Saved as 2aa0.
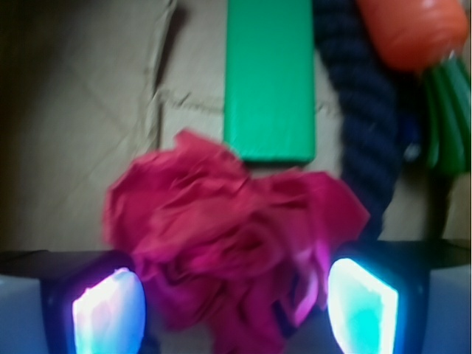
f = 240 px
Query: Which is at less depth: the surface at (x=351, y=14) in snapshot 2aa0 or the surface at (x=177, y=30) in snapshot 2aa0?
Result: surface at (x=351, y=14) in snapshot 2aa0
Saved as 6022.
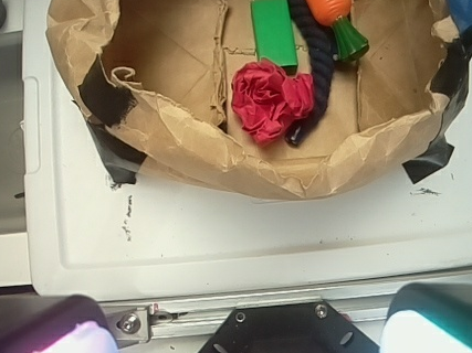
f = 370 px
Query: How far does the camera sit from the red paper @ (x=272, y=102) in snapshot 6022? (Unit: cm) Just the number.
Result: 25.9
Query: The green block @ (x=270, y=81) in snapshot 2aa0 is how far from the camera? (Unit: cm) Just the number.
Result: 7.9
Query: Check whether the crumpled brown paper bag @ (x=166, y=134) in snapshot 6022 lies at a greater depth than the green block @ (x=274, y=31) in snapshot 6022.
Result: nope
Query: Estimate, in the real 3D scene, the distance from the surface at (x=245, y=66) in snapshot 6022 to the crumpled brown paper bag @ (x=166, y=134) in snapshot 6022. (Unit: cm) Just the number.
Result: 11.8
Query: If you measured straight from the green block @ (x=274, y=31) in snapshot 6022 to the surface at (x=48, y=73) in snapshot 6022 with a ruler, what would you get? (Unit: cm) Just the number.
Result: 19.5
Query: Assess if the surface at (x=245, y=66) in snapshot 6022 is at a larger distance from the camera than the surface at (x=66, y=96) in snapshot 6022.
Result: nope
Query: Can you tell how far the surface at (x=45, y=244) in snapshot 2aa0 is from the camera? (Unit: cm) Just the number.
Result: 9.6
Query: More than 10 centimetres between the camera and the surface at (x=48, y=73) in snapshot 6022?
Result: yep
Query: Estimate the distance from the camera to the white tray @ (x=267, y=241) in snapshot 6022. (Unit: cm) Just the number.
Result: 28.1
